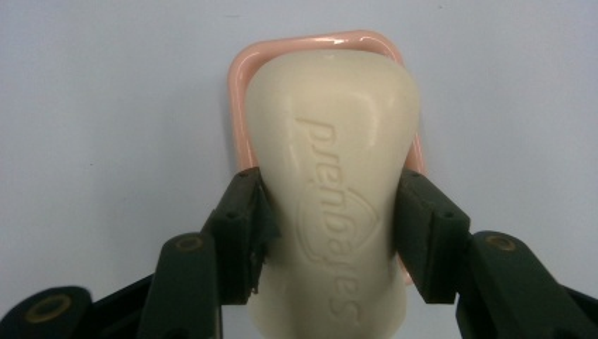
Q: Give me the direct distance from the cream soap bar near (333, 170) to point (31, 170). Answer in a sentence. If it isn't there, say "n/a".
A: They're about 17.2cm apart.
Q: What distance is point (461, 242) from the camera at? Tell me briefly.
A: Looks like 7.1cm.
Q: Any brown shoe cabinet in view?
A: no
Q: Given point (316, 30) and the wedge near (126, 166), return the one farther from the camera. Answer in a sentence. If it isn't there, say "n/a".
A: n/a
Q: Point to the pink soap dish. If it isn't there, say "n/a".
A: (240, 78)
